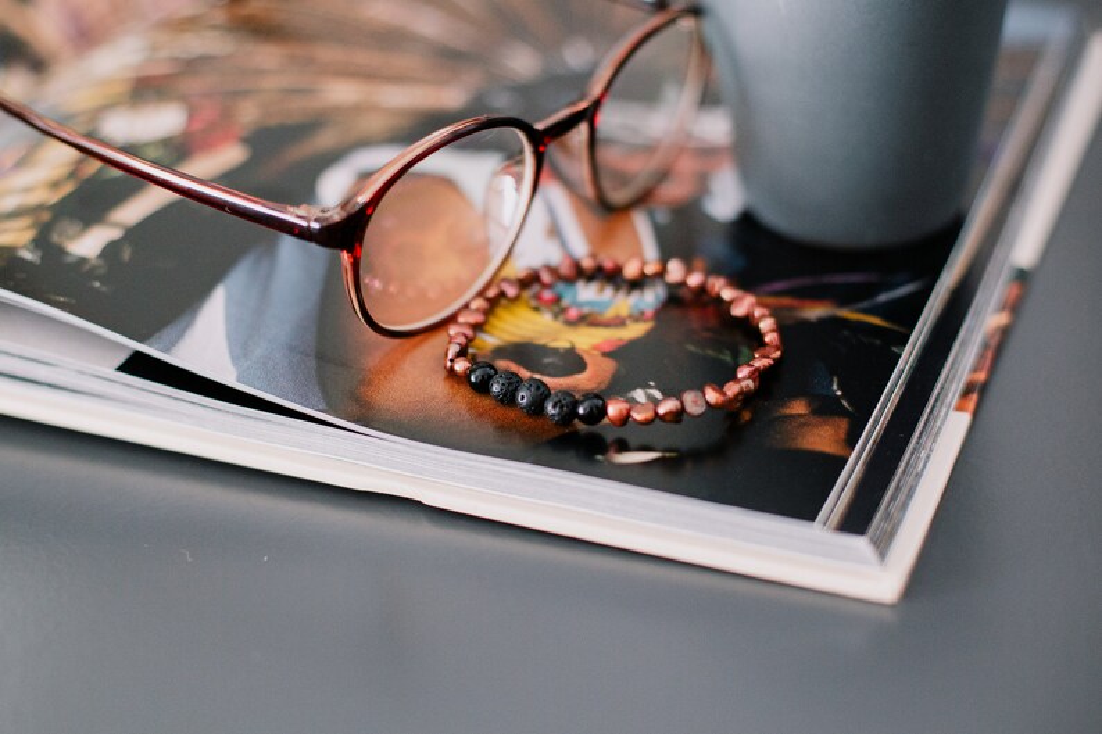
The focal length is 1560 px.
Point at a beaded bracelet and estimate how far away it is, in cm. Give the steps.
Location: (594, 401)
Opposite edges: (447, 351), (777, 340)
Size in pixels = sqrt((777 - 447)^2 + (351 - 340)^2) = 330 px
Actual size: about 6.2 cm
Distance = focal length * actual size / size in pixels = 1560 * 6.2 / 330 = 29.3 cm
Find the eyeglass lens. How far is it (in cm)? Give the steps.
Location: (444, 228)
Opposite edges: (375, 319), (519, 132)
Size in pixels = sqrt((519 - 375)^2 + (319 - 132)^2) = 236 px
Actual size: about 5.0 cm
Distance = focal length * actual size / size in pixels = 1560 * 5.0 / 236 = 33.1 cm
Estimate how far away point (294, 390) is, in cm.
28.6
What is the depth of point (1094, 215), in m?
0.352
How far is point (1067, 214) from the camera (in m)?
0.351
